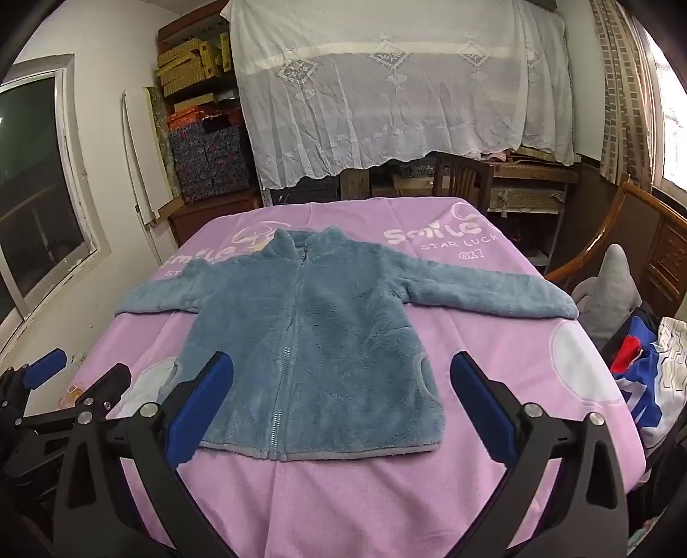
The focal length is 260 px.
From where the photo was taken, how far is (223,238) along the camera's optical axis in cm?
72.2

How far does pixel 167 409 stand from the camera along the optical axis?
6.4cm

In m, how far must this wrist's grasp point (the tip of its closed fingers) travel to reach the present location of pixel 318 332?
0.23

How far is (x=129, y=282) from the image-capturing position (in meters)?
1.15

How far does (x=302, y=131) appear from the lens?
3.590 ft

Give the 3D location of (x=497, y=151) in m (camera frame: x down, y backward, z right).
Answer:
(-0.688, -1.085, 0.831)

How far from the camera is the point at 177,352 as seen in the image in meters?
0.34

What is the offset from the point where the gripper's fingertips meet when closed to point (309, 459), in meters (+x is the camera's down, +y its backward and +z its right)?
(0.137, -0.084, -0.031)

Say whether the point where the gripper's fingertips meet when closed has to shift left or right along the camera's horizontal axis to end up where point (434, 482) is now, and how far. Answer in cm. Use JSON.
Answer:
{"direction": "right", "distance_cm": 8.7}

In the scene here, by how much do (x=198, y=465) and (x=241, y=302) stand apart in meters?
0.28

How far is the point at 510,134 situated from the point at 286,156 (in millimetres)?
1188

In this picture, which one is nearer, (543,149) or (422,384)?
(422,384)

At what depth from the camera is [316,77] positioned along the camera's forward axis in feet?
3.11

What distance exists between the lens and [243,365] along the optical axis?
0.31 metres

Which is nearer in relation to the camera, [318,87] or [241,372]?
[241,372]

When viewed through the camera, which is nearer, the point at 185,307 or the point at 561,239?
the point at 185,307

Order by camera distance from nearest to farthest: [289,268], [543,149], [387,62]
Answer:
[289,268]
[387,62]
[543,149]

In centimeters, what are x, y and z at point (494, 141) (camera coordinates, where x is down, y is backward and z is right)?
(-73.6, -106.1, 80.8)

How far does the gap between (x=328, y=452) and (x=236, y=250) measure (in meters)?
0.56

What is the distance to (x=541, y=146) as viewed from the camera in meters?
1.01

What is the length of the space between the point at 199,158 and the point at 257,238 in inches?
42.77

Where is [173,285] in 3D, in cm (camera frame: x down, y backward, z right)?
(0.7, -46.6, -34.5)

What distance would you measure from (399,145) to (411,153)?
0.249 feet

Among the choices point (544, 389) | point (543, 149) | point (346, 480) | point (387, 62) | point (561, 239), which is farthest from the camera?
point (561, 239)

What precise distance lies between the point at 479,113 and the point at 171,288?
4.828ft

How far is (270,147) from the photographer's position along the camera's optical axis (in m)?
1.14

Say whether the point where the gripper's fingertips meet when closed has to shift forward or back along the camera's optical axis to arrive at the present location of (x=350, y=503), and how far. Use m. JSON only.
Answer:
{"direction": "forward", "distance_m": 0.046}
